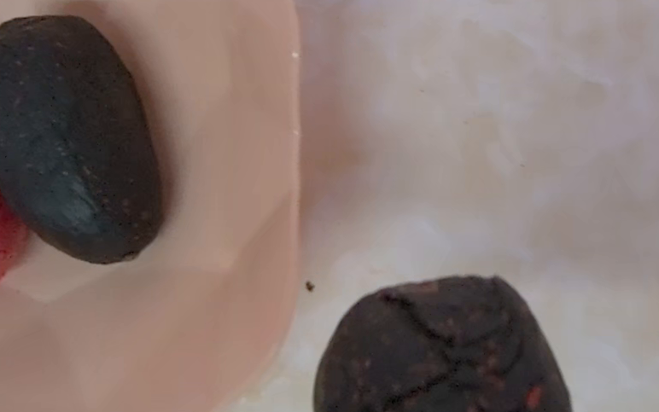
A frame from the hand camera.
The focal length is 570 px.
Query: Work out how far the spot at (224, 206) is from the camera's viewpoint. (Unit: cm)
Result: 22.8 cm.
Query: Work out how far the spot at (100, 165) is from the camera's viewpoint. (Unit: cm)
Result: 22.0 cm.
Query: Work out how far the spot at (459, 187) is from the camera's viewpoint. (Unit: cm)
Result: 23.3 cm.
Query: Work out how far the spot at (284, 153) is from the camera's viewpoint. (Unit: cm)
Result: 19.8 cm.
Query: Work out how far the spot at (3, 311) is from the camera's viewpoint. (Unit: cm)
Result: 26.6 cm.
Query: Work out how far the spot at (449, 336) is from the camera's viewpoint. (Unit: cm)
Result: 8.9 cm.
